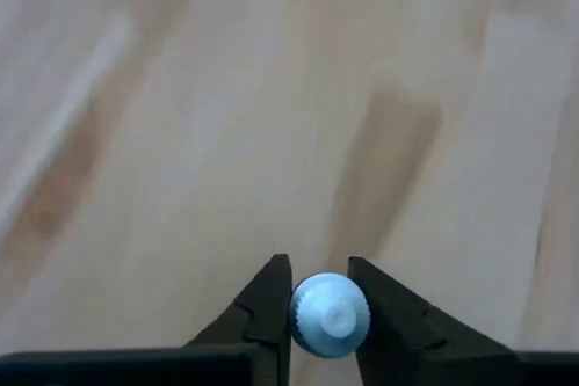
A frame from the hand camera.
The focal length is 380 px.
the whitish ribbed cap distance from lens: 7.1 centimeters
